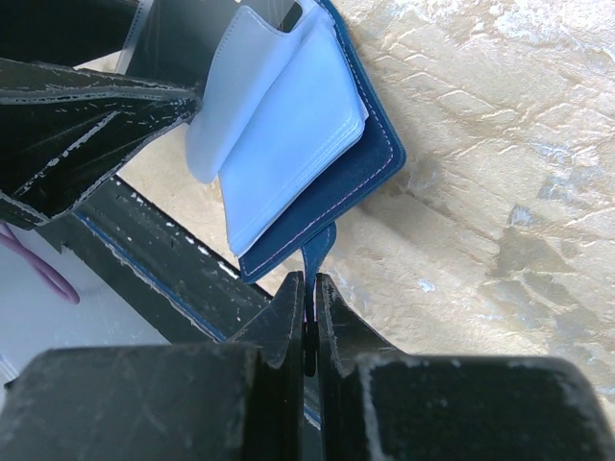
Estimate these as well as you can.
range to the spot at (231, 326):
11 in
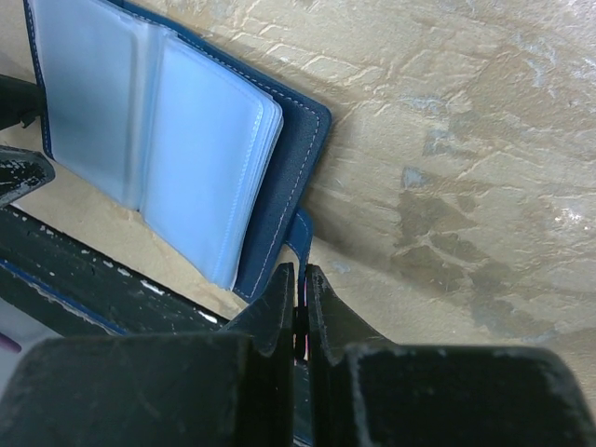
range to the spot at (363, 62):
5 in
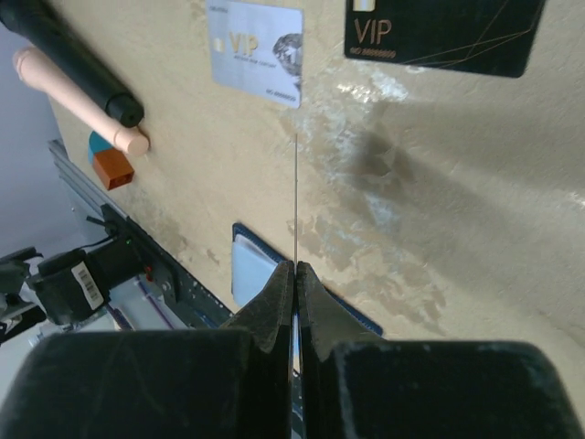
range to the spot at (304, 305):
4 in
